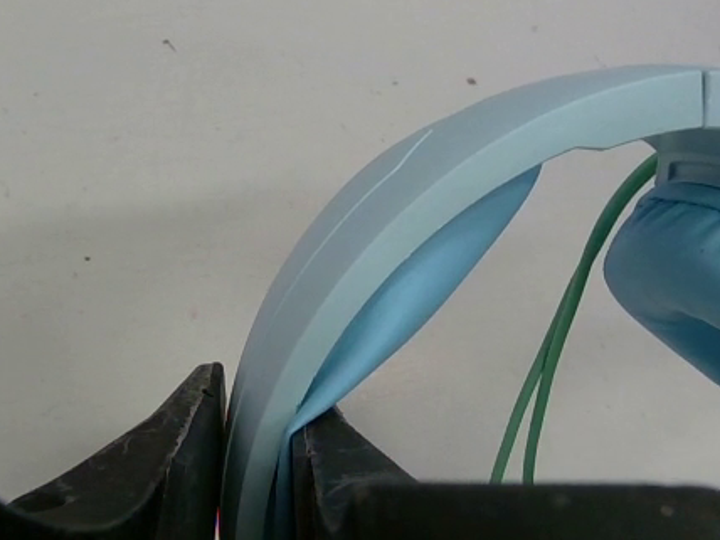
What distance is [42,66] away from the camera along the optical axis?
388mm

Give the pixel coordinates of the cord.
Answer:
[564,322]

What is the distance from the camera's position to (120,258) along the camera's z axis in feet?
1.196

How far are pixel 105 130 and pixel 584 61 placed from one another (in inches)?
13.43

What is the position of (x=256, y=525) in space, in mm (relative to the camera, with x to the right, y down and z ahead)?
(-18, 45, 112)

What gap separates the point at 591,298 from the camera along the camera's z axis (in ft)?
1.453

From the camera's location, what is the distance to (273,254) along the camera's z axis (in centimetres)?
39.1

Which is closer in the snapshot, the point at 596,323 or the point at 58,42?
the point at 58,42

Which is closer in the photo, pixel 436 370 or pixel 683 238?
pixel 683 238

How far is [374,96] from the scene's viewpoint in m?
0.446

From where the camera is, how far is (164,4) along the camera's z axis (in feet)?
1.394

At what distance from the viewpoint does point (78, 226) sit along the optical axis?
1.192ft

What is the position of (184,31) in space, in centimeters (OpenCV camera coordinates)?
(-11.3, -15.3, 42.3)

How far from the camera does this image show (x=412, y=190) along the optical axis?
11.5 cm

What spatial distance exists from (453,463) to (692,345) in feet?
0.786

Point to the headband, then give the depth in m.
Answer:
[429, 170], 0.117 m

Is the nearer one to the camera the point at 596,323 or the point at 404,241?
the point at 404,241

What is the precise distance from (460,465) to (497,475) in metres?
0.023

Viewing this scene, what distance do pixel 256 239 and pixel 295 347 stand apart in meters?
0.287
